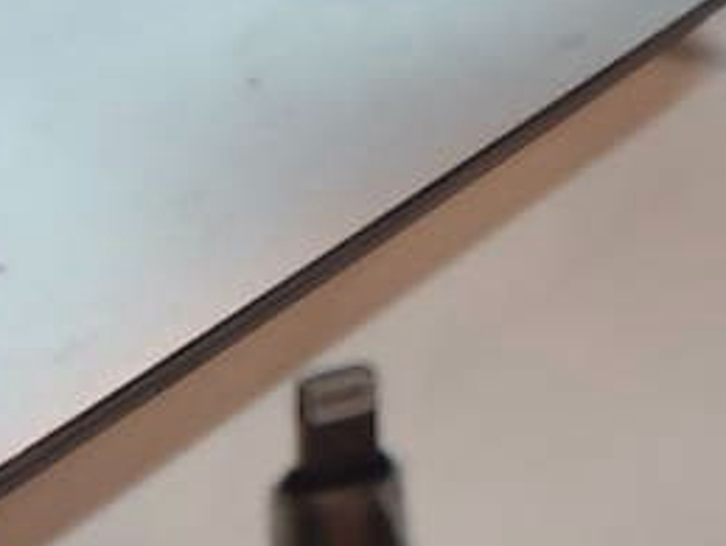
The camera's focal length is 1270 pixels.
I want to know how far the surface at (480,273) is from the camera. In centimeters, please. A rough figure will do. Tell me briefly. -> Looking through the camera, the surface at (480,273) is about 25 centimeters away.
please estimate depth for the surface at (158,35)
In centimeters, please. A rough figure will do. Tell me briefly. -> Along the camera's viewing axis, the surface at (158,35) is 23 centimeters out.
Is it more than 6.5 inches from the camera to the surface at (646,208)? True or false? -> true
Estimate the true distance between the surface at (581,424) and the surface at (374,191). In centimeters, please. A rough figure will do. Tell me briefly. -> The distance of the surface at (581,424) from the surface at (374,191) is about 6 centimeters.
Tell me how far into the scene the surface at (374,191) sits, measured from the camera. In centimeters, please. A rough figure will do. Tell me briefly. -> The estimated depth of the surface at (374,191) from the camera is 23 centimeters.
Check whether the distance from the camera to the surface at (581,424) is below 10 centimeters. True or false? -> false
